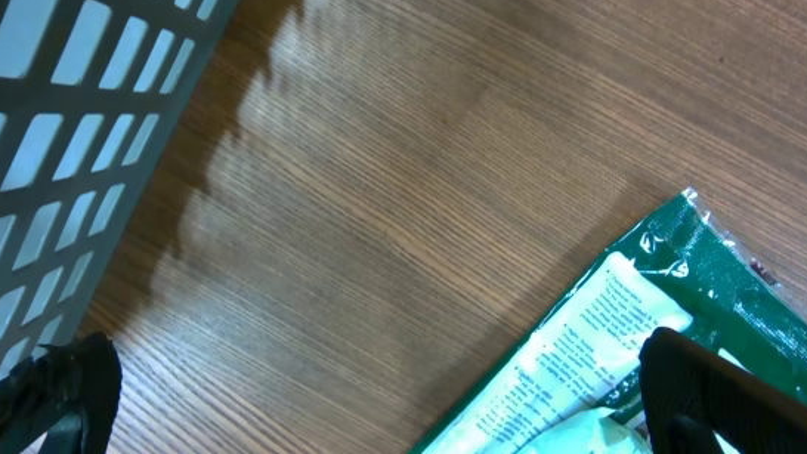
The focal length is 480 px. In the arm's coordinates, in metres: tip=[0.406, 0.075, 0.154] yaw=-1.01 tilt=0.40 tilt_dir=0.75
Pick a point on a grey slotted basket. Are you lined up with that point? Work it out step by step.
Grey slotted basket: at (76, 9)
Spot straight below the gripper: (415, 231)
Error right in the picture ≈ -0.096 m
Error up in the picture ≈ 0.083 m
Picture right, in the arm's axes = (cos(yaw), sin(yaw)) = (cos(-1.01), sin(-1.01)) = (0.532, -0.847)
Picture up, in the arm's axes = (-sin(yaw), cos(yaw)) = (0.847, 0.532)
Move = error right × picture right + error up × picture up = -0.096 × (0.532, -0.847) + 0.083 × (0.847, 0.532) = (0.019, 0.125) m
Target = tip + move = (0.406, 0.075) + (0.019, 0.125) = (0.425, 0.200) m
Distance to move = √(0.019² + 0.125²) = 0.126 m
Lined up (within 0.02 m)? 0.126 ≥ 0.02, so no
